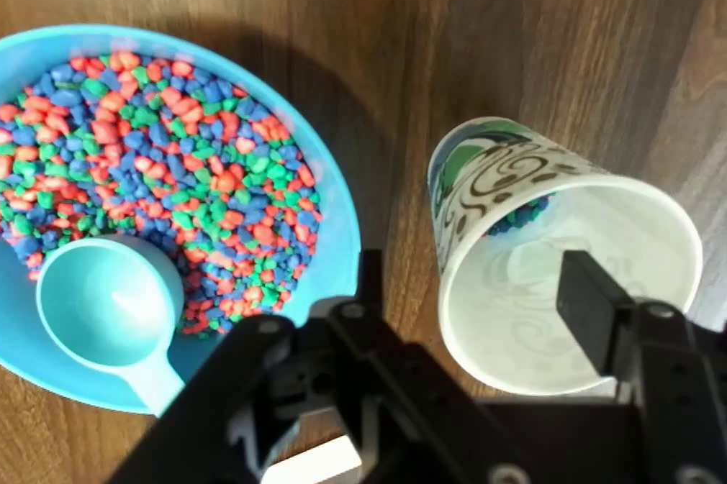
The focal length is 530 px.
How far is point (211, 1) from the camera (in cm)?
23.0
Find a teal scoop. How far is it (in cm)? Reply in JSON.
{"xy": [112, 304], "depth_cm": 24.9}
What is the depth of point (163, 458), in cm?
8.0
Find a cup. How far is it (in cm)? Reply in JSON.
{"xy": [486, 183], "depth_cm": 18.6}
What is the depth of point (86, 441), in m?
0.35
